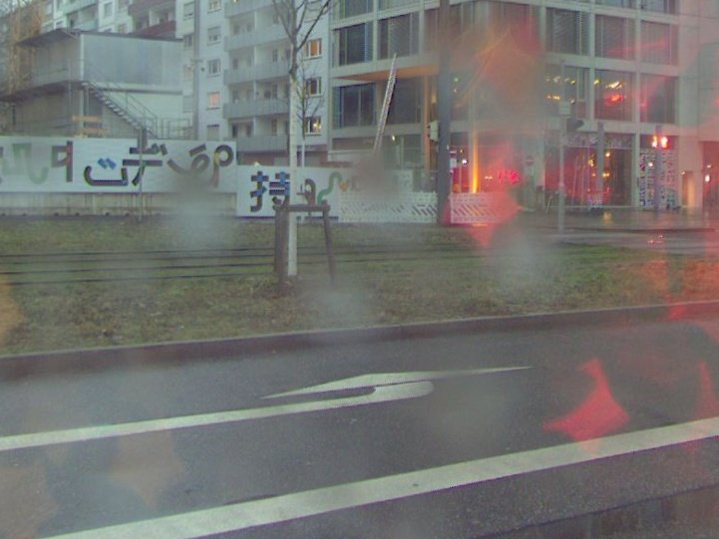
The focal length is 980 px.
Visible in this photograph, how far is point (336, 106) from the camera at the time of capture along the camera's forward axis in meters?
73.4

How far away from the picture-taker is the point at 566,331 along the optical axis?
9.52 metres

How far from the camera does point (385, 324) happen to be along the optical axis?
872 centimetres

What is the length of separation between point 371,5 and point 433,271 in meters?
50.9

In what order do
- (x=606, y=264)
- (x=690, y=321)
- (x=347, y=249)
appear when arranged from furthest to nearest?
(x=347, y=249)
(x=606, y=264)
(x=690, y=321)

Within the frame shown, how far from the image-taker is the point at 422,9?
59286mm

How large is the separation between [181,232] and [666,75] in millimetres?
52480

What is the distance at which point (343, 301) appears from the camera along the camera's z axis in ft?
32.8

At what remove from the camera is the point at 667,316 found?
10395 millimetres

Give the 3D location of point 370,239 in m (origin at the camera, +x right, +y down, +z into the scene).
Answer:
(0.18, -0.63, 21.30)

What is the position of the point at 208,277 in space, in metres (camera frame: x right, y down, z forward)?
(-2.00, 0.11, 12.90)

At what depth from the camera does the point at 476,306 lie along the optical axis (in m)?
9.83

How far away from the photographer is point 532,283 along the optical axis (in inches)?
488

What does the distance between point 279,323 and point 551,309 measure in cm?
320

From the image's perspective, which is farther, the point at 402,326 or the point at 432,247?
the point at 432,247

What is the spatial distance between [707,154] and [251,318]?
235 feet

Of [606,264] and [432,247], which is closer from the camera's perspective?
[606,264]

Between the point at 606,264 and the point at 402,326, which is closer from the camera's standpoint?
the point at 402,326

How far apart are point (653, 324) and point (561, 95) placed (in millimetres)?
18231

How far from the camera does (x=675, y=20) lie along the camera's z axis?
217ft

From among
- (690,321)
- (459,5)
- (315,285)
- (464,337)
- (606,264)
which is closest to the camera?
(464,337)

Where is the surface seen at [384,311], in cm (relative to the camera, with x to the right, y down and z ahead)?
(20, 36, 927)

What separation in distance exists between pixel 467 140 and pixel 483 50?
24.6 ft
